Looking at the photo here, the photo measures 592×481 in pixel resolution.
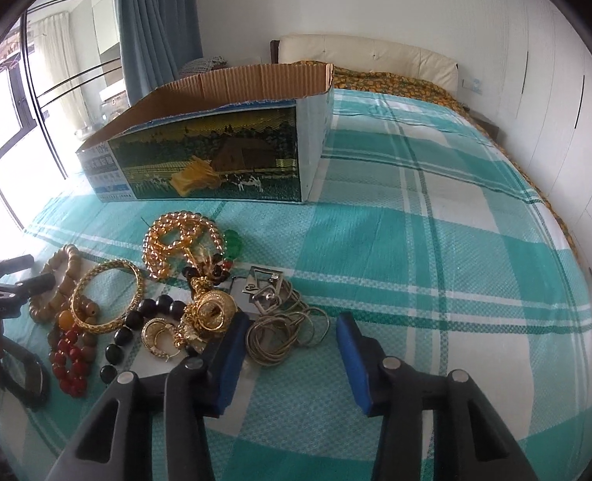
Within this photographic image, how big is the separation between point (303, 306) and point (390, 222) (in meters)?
0.10

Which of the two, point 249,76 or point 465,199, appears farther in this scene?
point 249,76

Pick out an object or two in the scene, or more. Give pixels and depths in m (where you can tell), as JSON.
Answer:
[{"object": "gold bangle", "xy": [109, 292]}, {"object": "open cardboard box", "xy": [203, 156], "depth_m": 0.172}]

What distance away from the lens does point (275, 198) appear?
0.19m

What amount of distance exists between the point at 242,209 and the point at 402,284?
0.14m

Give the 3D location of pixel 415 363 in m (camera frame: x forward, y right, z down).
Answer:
(0.103, 0.064, 0.064)

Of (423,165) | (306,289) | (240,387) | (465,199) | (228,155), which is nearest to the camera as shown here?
(240,387)

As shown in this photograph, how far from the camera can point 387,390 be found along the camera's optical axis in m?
0.06

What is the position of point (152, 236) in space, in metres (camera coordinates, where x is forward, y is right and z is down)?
(0.169, -0.116, -0.004)

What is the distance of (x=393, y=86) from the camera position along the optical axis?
1.52 meters

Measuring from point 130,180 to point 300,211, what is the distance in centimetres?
18.1

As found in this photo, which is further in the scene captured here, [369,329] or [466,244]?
[466,244]

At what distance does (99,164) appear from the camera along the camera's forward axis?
7.39 inches

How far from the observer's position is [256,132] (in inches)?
5.98

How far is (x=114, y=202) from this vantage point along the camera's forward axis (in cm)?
22.9

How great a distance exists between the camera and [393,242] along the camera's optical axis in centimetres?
16.1

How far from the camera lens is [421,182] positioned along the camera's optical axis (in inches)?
8.40

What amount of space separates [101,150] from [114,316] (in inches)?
6.67
